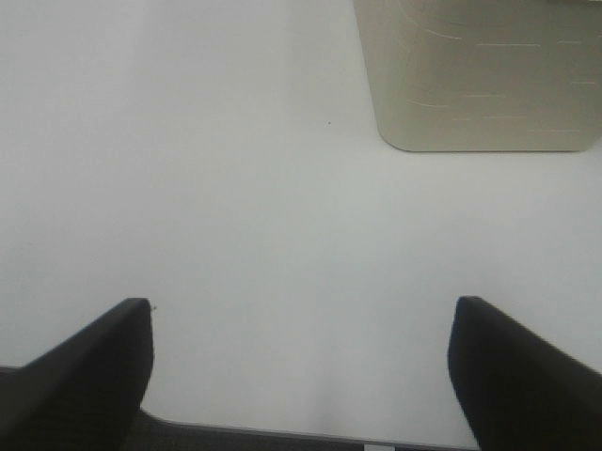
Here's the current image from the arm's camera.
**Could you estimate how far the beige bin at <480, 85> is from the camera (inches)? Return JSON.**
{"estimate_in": 12.9}

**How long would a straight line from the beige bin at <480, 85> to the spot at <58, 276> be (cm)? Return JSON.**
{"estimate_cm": 32.3}

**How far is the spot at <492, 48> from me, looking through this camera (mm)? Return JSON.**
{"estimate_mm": 298}

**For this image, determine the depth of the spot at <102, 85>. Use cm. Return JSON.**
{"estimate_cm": 42.8}

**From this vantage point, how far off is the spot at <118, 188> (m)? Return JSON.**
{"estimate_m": 0.373}

